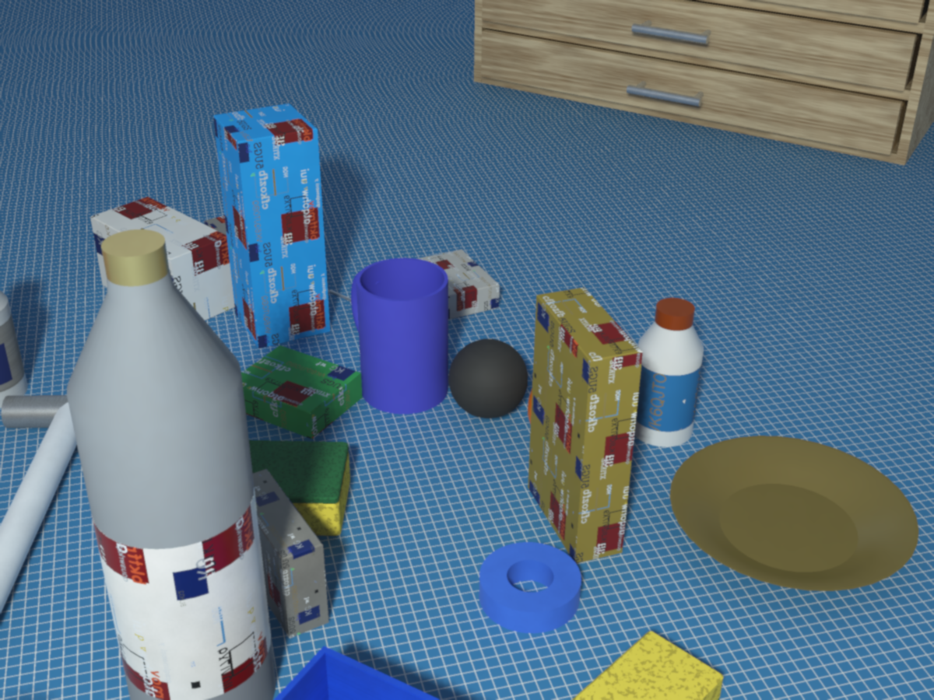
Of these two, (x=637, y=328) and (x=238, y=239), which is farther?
(x=637, y=328)

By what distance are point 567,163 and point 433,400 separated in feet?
1.850

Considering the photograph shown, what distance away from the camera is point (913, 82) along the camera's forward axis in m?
1.406

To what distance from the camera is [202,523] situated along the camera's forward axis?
60.5 cm

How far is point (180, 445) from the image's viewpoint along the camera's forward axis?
0.575 meters

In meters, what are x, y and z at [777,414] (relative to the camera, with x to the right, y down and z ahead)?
(0.264, 0.055, 0.986)

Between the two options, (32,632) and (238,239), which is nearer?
(32,632)

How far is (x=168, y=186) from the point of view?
138.4 centimetres

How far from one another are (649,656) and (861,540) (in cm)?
22.0

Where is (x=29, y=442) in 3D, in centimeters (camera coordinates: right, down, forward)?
(-35.6, 7.6, 94.3)

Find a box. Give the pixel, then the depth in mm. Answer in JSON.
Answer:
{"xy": [582, 421], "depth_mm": 764}

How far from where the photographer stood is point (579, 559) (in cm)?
82.3

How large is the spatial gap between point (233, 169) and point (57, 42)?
3.420 ft

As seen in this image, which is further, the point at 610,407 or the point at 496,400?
the point at 496,400

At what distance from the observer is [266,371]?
98.7 cm

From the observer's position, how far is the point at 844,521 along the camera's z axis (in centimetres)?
86.0

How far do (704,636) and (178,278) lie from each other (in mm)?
580

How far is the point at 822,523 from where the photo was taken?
858 millimetres
